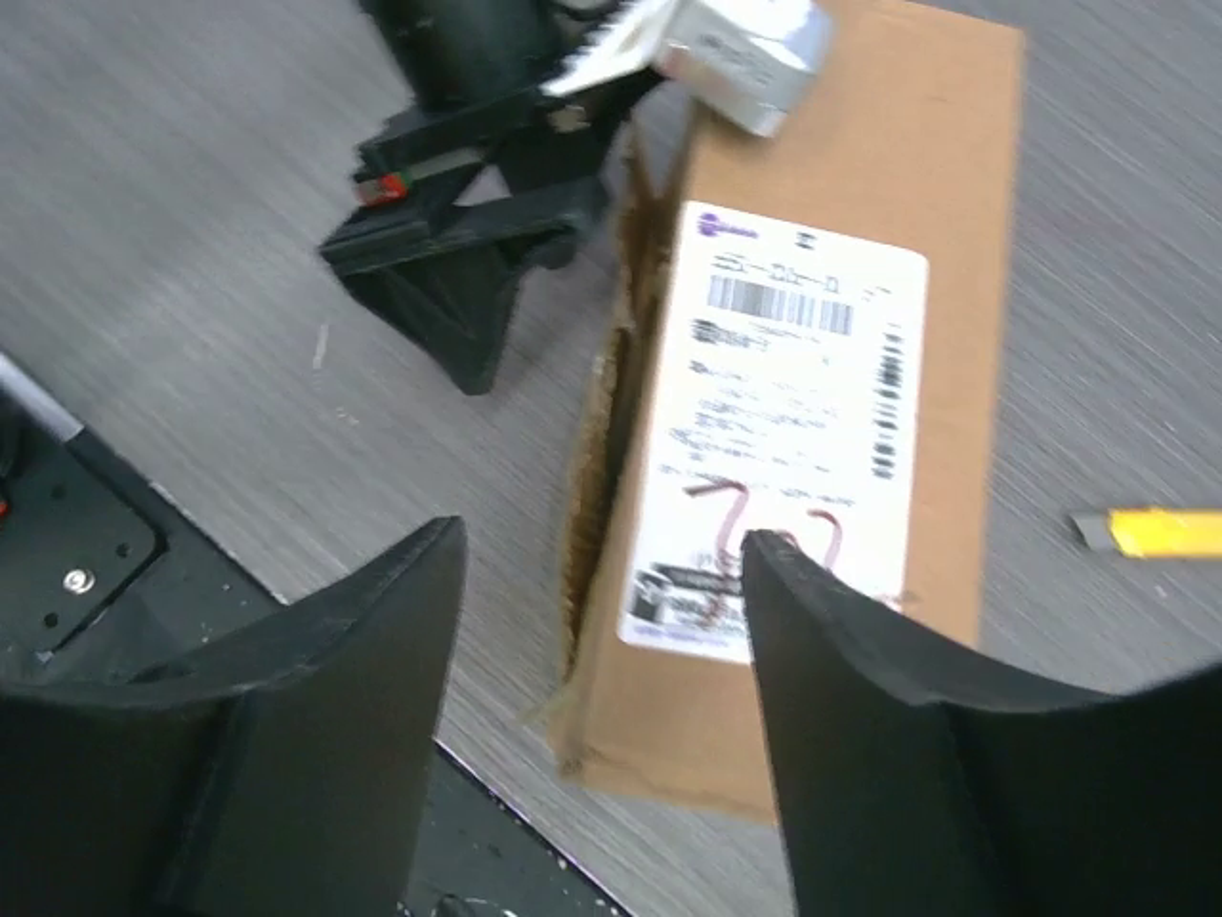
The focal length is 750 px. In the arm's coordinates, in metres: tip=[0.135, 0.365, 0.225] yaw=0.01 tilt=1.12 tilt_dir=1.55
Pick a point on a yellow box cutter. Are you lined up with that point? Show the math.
Yellow box cutter: at (1135, 533)
Where the gripper would land, going straight down: (574, 602)
Gap right in the picture ≈ 0.287 m
Gap up in the picture ≈ 0.038 m
Picture right, in the arm's axes = (cos(yaw), sin(yaw)) = (cos(0.01), sin(0.01)) = (1.000, 0.010)
Picture up, in the arm's axes = (-sin(yaw), cos(yaw)) = (-0.010, 1.000)
Move = gap right * picture right + gap up * picture up = 0.287 * (1.000, 0.010) + 0.038 * (-0.010, 1.000) = (0.287, 0.041) m
New position = tip + move = (0.135, 0.365) + (0.287, 0.041) = (0.422, 0.406) m
Distance to move = sqrt(0.287^2 + 0.041^2) = 0.290 m
Lined up (within 0.02 m)? 0.290 >= 0.02, so no
